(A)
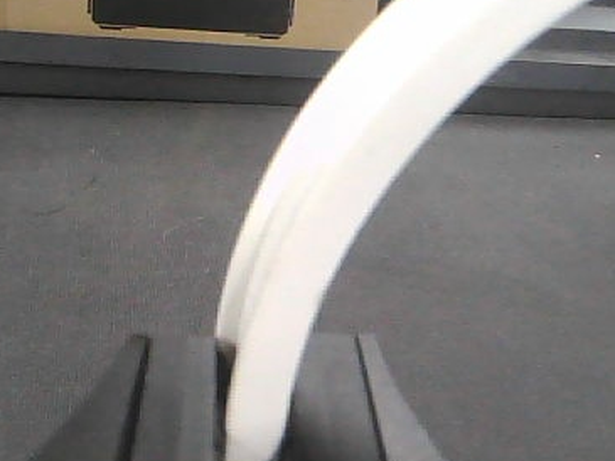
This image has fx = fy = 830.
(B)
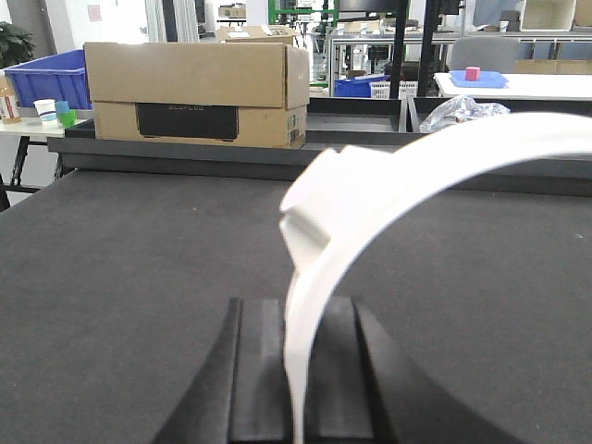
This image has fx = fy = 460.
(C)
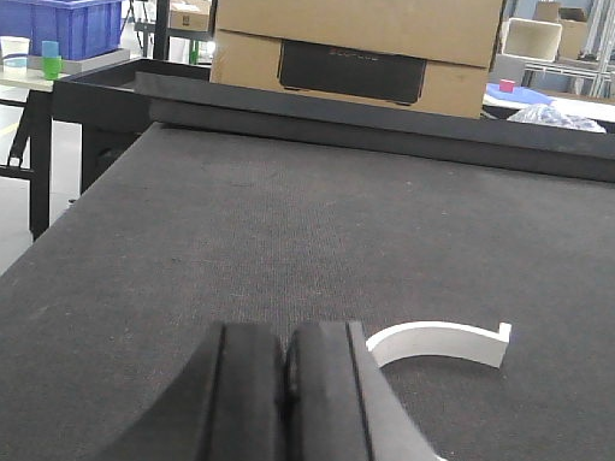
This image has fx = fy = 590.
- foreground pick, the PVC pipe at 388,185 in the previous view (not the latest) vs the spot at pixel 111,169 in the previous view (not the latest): The PVC pipe at 388,185 in the previous view (not the latest).
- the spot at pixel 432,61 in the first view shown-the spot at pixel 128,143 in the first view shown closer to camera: The spot at pixel 432,61 in the first view shown.
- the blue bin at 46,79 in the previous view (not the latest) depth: 1669 mm.
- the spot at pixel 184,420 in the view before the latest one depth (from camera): 73 mm.
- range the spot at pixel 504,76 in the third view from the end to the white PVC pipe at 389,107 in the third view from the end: 1001 mm.
